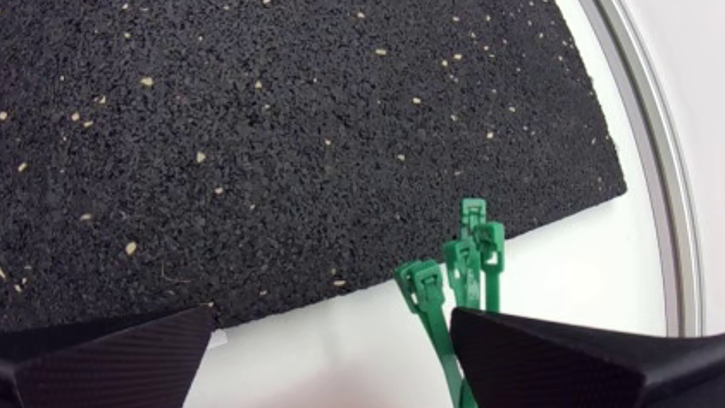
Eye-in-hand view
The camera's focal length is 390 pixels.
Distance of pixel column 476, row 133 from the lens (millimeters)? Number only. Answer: 210
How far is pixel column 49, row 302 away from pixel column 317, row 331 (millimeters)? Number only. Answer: 119
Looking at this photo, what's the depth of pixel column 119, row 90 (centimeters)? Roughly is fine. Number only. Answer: 14
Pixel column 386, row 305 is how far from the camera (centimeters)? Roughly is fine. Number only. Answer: 19
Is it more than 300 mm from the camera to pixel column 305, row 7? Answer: Nope.
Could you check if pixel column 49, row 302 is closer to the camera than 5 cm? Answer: Nope.
